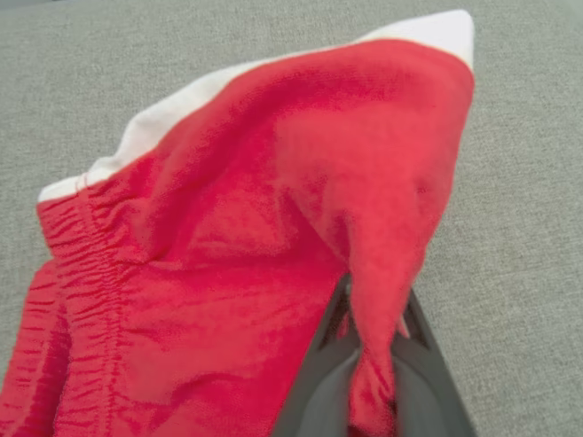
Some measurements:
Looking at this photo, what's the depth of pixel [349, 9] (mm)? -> 299
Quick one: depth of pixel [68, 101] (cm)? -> 24.8
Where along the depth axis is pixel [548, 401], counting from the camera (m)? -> 0.150
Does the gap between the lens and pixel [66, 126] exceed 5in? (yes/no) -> Yes.
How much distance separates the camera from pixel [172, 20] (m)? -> 0.291
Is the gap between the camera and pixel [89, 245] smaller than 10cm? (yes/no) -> No.
